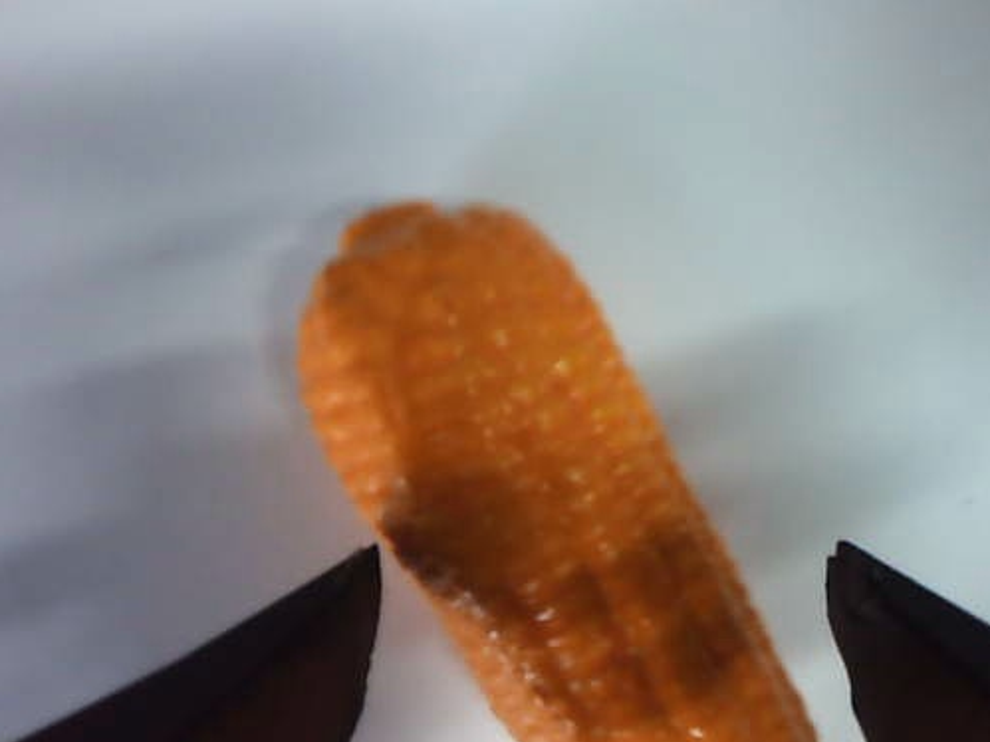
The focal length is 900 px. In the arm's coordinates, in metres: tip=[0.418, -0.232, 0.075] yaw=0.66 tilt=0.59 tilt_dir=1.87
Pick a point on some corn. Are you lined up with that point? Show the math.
Corn: pixel (554, 554)
Going straight down, the gripper lands at: (604, 576)
Offset right in the image ≈ -0.008 m
Offset up in the image ≈ 0.003 m
Image right, in the arm's axes = (cos(yaw), sin(yaw)) = (cos(0.66), sin(0.66)) = (0.790, 0.613)
Image up, in the arm's axes = (-sin(yaw), cos(yaw)) = (-0.613, 0.790)
Move = offset right × image right + offset up × image up = -0.008 × (0.790, 0.613) + 0.003 × (-0.613, 0.790) = (-0.008, -0.003) m
New position = tip + move = (0.418, -0.232) + (-0.008, -0.003) = (0.410, -0.235) m
Length of the move = √((-0.008)² + (-0.003)²) = 0.009 m
Lined up (within 0.02 m)? 0.009 < 0.02, so yes
